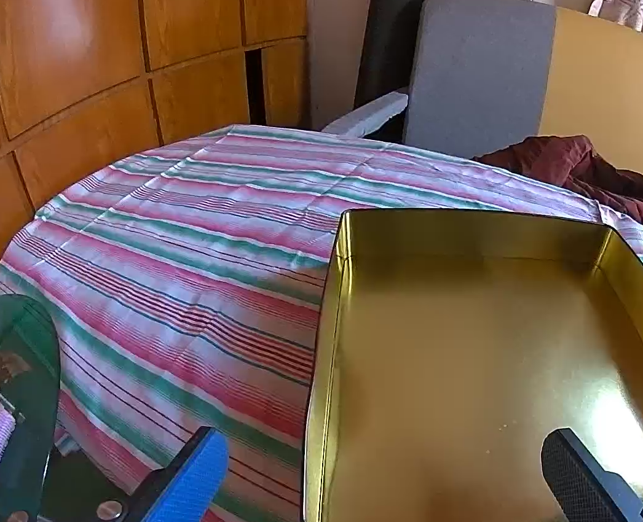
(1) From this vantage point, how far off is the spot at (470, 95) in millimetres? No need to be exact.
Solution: about 922 millimetres
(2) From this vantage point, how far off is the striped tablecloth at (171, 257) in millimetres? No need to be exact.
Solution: about 403 millimetres
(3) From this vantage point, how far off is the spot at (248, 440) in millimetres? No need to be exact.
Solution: about 220 millimetres
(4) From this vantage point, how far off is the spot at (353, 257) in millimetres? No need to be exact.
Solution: about 355 millimetres
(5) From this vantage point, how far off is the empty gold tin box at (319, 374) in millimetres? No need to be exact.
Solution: about 206 millimetres
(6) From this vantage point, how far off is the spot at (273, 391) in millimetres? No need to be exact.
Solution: about 250 millimetres
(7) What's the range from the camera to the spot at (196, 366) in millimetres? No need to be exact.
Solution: about 272 millimetres
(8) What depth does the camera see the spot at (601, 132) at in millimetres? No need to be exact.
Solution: about 759 millimetres
